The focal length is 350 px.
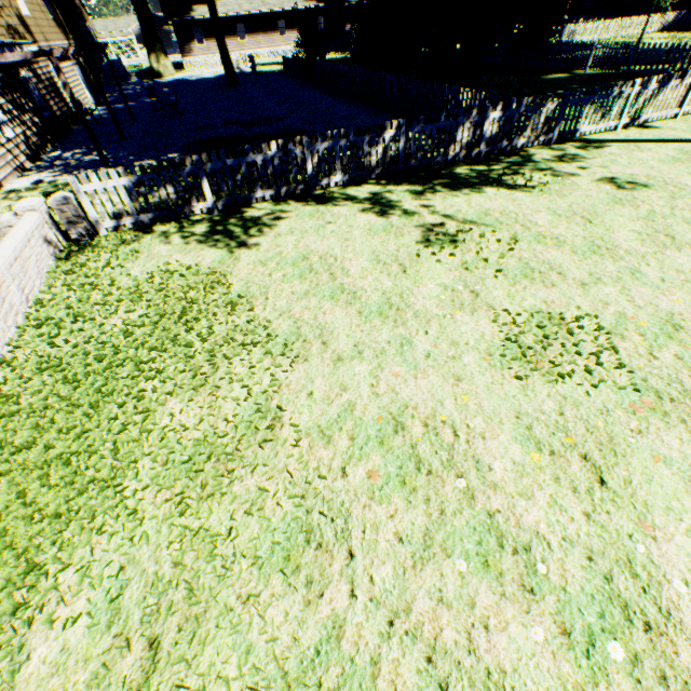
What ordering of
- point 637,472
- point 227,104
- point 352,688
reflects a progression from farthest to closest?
1. point 227,104
2. point 637,472
3. point 352,688

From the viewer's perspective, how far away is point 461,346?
458 centimetres

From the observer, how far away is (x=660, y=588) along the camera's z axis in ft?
8.48

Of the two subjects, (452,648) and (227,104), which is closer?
(452,648)

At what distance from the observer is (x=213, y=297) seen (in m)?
5.85

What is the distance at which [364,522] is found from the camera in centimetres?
308

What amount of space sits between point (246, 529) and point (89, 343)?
3942 mm

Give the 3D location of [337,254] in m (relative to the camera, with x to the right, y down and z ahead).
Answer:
(-0.15, -1.74, 6.60)

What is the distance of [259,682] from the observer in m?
2.38

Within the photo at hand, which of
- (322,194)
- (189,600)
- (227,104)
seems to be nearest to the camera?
(189,600)

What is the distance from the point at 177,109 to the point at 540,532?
24528 mm

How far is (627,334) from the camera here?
4.51 metres

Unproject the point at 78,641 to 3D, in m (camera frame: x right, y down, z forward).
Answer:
(-2.02, 2.25, 2.62)

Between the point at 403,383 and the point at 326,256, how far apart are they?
3.39 metres

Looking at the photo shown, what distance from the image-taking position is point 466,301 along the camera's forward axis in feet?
17.2

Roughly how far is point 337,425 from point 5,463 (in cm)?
359

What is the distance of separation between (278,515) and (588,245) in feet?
21.9

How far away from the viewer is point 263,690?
2350mm

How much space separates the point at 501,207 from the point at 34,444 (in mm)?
8850

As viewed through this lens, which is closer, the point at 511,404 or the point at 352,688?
the point at 352,688

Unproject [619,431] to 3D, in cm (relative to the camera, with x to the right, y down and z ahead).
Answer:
(280, 88, 353)

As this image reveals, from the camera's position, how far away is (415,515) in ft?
10.1

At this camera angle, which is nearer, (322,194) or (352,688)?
(352,688)
